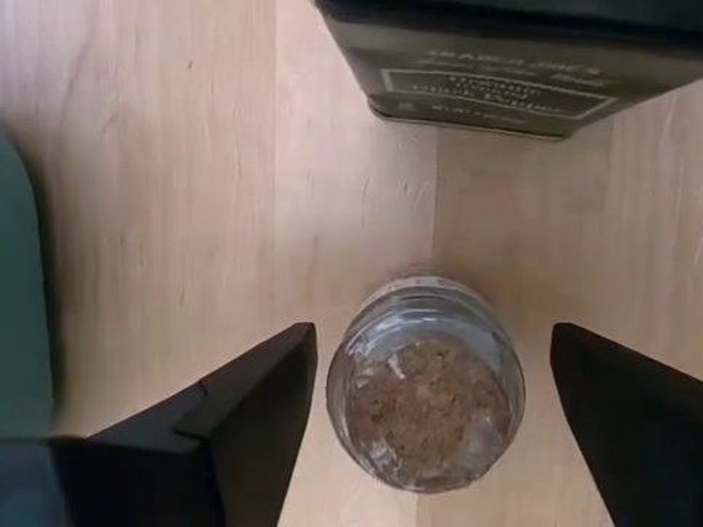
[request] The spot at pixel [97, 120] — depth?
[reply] In this image, the depth of the spot at pixel [97, 120] is roughly 14.2 centimeters.
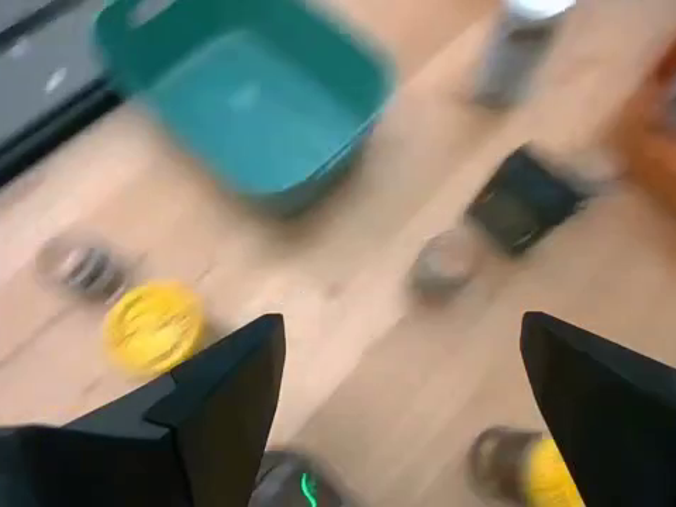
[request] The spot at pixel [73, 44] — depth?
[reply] In this image, the depth of the spot at pixel [73, 44] is roughly 41.6 centimeters.
